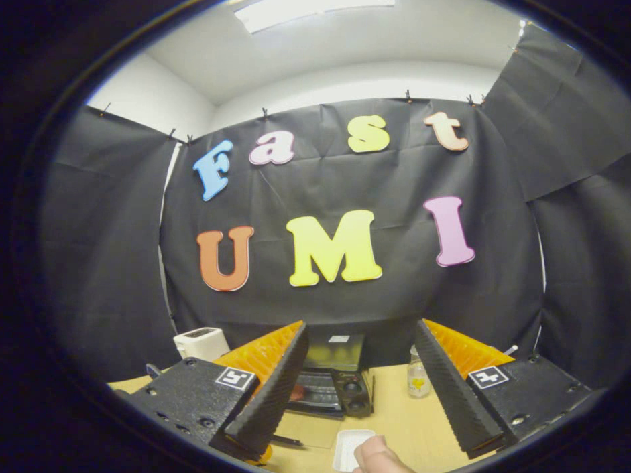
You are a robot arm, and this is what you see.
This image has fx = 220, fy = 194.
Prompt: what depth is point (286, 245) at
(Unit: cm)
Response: Approx. 85.1 cm.

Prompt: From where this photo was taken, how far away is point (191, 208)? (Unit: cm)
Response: Approx. 98.2 cm.

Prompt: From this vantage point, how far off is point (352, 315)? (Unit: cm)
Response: Approx. 73.2 cm.

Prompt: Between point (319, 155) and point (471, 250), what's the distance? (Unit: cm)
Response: Approx. 79.0 cm.

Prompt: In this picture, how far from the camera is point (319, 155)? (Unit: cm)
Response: Approx. 91.3 cm.

